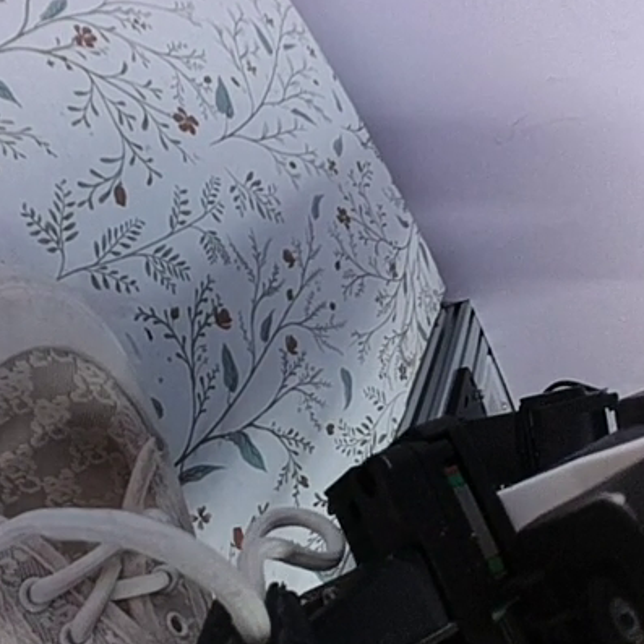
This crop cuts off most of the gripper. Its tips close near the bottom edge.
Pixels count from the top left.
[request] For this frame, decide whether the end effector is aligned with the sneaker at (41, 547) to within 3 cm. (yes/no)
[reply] No
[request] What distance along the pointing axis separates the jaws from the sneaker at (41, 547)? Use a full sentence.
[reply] The fingertips would come level with the sneaker at (41, 547) after a forward move of 2.6 cm.
